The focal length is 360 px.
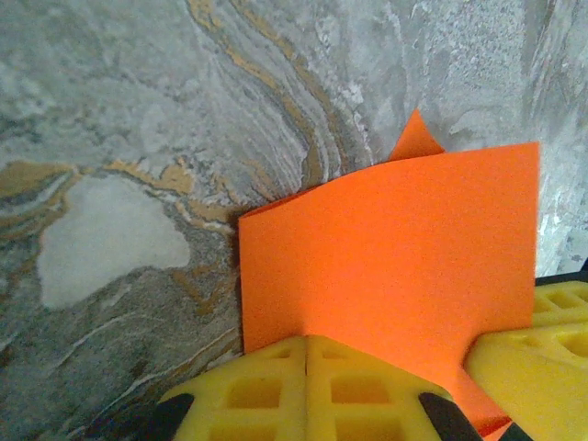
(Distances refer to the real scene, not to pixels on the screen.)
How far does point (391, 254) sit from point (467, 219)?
0.026m

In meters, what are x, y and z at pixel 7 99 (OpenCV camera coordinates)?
(-0.032, -0.013, 0.039)

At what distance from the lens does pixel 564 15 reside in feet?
0.582

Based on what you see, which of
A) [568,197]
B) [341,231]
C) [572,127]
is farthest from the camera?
[568,197]

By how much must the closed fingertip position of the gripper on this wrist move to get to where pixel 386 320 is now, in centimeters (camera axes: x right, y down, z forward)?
(2.3, -0.8, 0.7)

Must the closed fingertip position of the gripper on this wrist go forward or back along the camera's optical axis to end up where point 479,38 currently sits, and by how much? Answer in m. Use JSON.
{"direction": "forward", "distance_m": 0.024}

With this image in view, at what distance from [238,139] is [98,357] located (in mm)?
41

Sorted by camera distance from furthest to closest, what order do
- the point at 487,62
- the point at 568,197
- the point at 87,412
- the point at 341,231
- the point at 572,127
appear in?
the point at 568,197 > the point at 572,127 > the point at 487,62 > the point at 341,231 > the point at 87,412

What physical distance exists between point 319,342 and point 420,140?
0.065 m

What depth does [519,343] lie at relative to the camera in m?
0.107

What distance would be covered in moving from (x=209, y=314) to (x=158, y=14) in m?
0.050

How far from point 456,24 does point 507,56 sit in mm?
52

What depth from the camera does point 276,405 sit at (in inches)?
2.76

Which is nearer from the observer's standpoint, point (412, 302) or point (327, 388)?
point (327, 388)

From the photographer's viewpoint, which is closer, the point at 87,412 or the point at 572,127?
the point at 87,412

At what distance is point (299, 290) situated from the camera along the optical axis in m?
0.082

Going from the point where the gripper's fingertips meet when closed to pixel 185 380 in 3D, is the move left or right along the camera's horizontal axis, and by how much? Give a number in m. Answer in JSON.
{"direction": "left", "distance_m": 0.023}

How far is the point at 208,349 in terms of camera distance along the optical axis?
71mm

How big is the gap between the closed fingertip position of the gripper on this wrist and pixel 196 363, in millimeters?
32

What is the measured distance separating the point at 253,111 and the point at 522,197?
0.282 ft

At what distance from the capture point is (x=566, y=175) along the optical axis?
0.328 meters

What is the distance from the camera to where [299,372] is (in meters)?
0.071

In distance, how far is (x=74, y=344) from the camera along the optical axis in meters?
0.052

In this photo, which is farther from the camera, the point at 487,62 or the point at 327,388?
the point at 487,62

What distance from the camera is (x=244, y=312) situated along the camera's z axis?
75 mm

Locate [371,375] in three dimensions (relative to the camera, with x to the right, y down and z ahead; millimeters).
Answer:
(14, 30, 71)

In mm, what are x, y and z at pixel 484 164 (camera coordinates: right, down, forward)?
(52, -16, 100)
